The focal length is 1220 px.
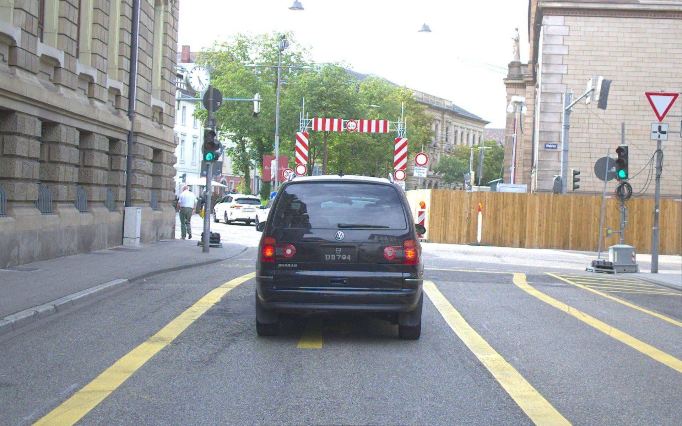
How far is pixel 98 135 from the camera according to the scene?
27.6 m

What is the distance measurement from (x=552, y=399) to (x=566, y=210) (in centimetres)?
3515

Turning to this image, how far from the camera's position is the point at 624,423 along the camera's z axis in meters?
8.58

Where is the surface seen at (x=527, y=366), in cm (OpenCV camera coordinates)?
(175, 146, 1132)

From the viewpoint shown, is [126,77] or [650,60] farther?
[650,60]

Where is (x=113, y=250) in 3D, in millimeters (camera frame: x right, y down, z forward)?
(-5152, 958, 27777)

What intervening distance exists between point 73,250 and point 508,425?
1746 cm

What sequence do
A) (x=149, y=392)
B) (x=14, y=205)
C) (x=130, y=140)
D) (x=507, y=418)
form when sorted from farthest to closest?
1. (x=130, y=140)
2. (x=14, y=205)
3. (x=149, y=392)
4. (x=507, y=418)

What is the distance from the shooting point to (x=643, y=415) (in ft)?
29.7

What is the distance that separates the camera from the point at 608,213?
43.7m

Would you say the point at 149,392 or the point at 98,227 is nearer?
the point at 149,392

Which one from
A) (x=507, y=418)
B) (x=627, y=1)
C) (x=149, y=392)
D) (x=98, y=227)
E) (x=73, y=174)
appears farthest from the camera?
(x=627, y=1)

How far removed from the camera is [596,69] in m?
48.9

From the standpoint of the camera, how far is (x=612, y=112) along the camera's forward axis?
48804 mm

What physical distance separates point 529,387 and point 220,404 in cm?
266

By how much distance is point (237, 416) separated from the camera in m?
8.40

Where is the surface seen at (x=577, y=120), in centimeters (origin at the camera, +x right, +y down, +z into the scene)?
(920, -340, 4703)

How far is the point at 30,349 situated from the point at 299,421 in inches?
174

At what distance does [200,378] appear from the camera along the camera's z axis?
1008cm

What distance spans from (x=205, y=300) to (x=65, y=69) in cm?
872

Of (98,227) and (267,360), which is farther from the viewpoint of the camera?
(98,227)

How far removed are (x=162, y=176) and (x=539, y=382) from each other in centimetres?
2511

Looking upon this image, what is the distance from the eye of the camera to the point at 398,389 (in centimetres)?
962
